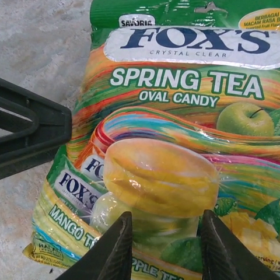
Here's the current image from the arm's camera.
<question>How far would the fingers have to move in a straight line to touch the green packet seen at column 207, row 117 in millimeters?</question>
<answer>48</answer>
